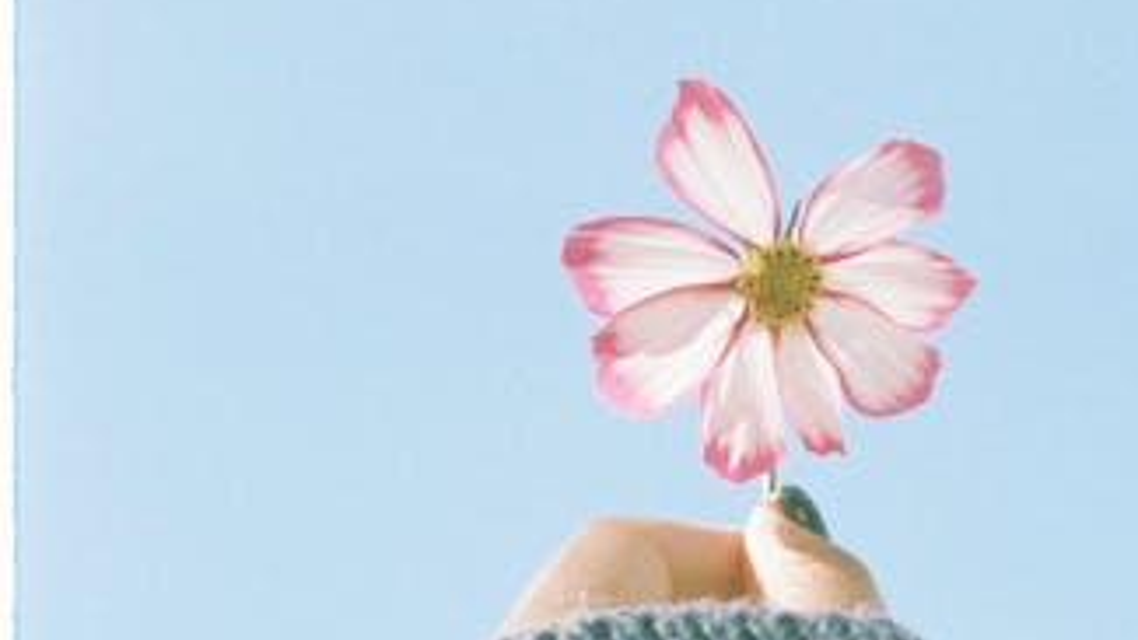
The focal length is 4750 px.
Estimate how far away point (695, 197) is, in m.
0.901
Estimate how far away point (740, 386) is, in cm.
89.2
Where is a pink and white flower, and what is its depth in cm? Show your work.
Pixel: (768, 292)
Edge pixels: (583, 295), (971, 285)
Size in the image = sqrt((971 - 583)**2 + (295 - 285)**2) = 388 px
True size ~ 7.4 cm
Depth = focal length * true size / size in the image = 4750 * 7.4 / 388 = 90.6 cm
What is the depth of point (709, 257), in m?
0.902
